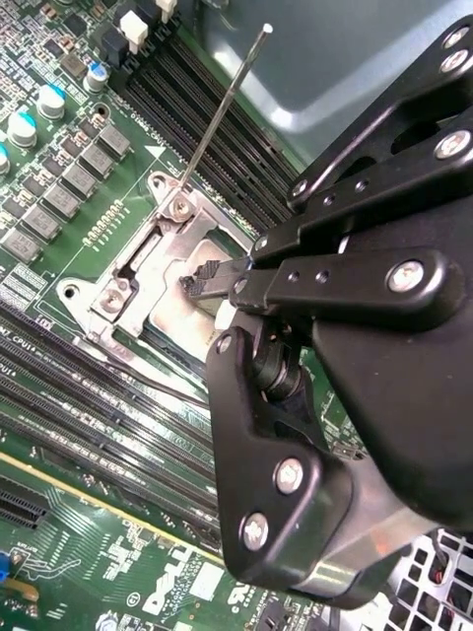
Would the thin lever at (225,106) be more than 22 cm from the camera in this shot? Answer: no
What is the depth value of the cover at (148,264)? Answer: 15 cm
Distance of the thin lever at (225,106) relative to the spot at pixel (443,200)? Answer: 7 cm
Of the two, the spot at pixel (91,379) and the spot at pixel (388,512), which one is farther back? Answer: the spot at pixel (91,379)
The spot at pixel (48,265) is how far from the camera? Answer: 14 cm
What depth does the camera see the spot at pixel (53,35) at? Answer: 14 cm
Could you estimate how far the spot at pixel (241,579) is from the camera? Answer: 7 cm
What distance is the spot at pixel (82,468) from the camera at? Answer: 13 cm
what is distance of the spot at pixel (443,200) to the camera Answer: 7 cm
